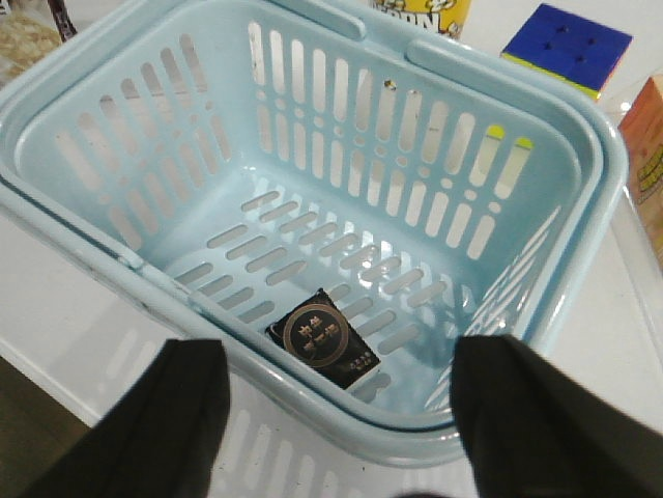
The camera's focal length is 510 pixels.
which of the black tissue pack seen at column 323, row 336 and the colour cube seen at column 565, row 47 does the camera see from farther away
colour cube
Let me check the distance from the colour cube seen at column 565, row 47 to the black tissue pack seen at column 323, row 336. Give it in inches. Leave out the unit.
13.1
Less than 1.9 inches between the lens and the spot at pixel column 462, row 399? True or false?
False.
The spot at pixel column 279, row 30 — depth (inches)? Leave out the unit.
14.2
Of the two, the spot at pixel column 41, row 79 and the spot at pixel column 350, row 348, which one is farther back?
spot at pixel column 350, row 348
